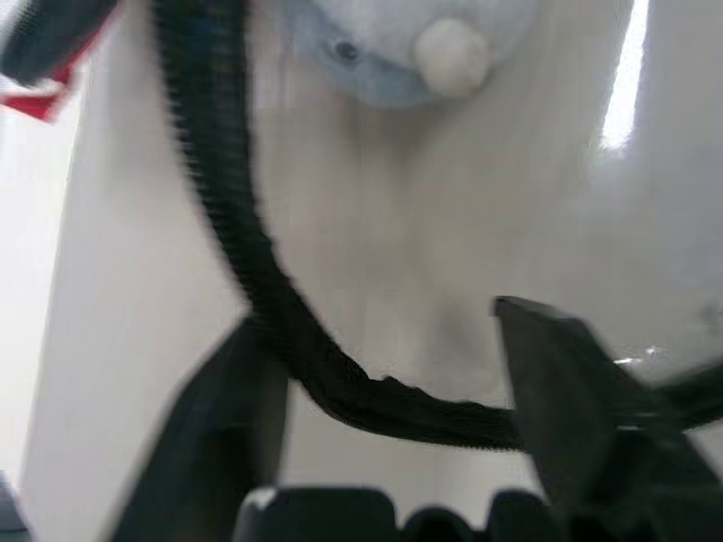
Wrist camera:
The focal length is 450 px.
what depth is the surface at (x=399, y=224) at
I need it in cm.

Around 17.6 cm

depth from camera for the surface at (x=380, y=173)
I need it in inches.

Around 7.0 in

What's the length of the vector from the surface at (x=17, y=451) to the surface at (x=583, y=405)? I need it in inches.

Around 15.0 in

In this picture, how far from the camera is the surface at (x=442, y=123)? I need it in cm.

Around 15.9 cm

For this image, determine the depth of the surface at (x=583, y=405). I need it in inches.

Around 2.7 in

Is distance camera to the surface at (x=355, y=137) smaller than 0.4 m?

Yes

